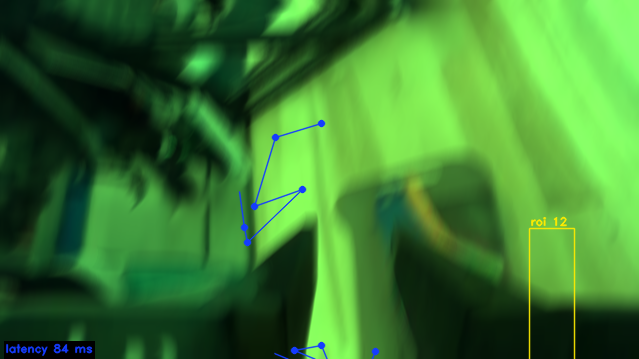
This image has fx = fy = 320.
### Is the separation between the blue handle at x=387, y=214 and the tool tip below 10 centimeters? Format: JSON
{"result": false}

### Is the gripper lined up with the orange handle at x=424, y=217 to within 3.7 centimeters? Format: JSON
{"result": false}

